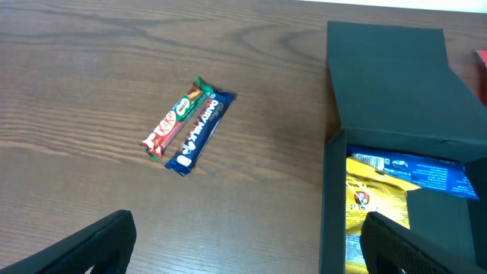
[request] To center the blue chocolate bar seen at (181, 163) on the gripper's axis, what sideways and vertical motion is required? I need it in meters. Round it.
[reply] Left 0.09 meters, down 0.12 meters
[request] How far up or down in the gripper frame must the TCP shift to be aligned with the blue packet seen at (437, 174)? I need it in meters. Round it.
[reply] Down 0.11 meters
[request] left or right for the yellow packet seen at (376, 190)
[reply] Right
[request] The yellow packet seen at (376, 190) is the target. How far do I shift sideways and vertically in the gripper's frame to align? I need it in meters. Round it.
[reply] Right 0.16 meters, down 0.12 meters
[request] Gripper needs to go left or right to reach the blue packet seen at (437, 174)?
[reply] Right
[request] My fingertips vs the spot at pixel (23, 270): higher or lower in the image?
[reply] Higher
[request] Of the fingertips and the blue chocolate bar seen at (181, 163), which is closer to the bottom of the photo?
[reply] The fingertips
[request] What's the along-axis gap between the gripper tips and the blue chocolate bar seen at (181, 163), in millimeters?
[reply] Approx. 230 millimeters
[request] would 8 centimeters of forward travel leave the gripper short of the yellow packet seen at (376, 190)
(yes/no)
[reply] Yes
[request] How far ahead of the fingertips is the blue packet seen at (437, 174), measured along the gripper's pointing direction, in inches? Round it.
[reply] Approx. 7 inches
